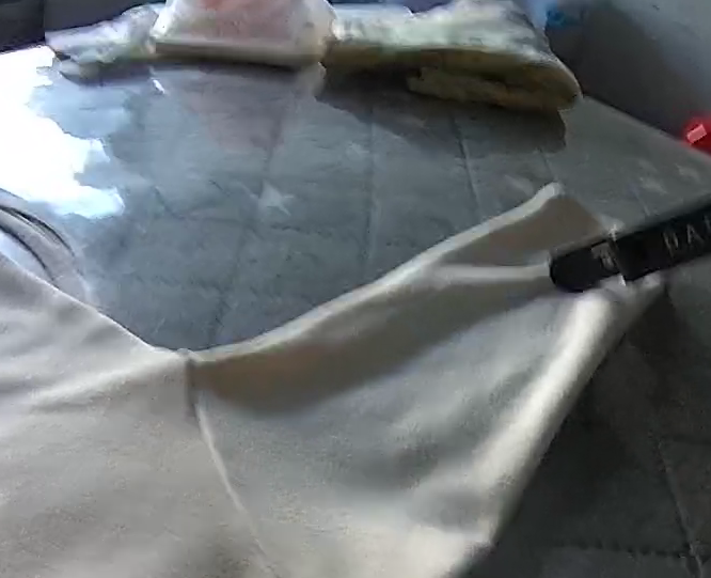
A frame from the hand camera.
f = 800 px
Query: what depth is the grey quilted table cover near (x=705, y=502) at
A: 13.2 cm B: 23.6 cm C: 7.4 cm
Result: B: 23.6 cm
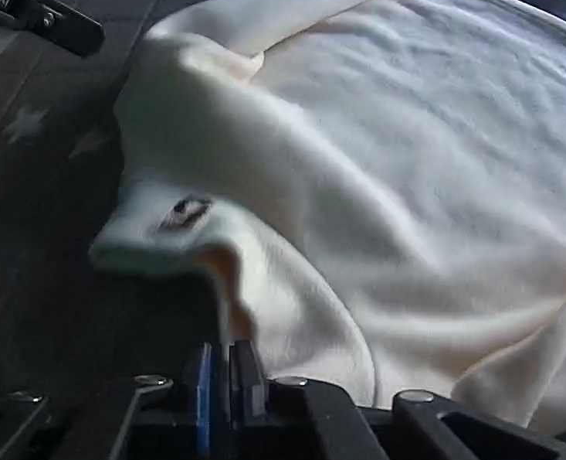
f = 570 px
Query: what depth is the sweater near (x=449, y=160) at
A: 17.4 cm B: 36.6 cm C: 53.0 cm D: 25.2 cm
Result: D: 25.2 cm
